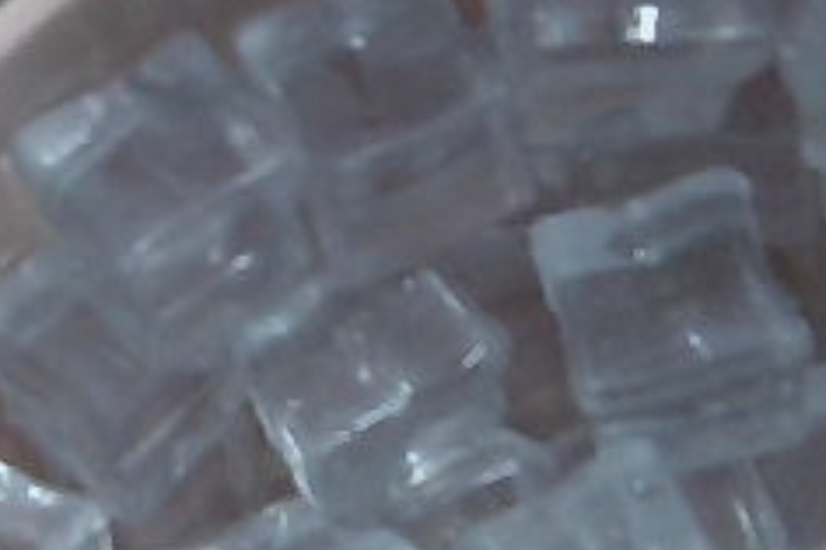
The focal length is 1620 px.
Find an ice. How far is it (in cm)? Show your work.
Location: (386, 85)
Edges: (304, 152), (496, 67)
Size in pixels = √((496 − 304)² + (152 − 67)²) = 210 px
Physical size ≈ 2.1 cm
Distance from the camera = focal length × physical size / size in pixels = 1620 × 2.1 / 210 = 16.2 cm
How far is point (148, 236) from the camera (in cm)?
15.8
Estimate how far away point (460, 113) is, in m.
0.160
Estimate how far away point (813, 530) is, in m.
0.162
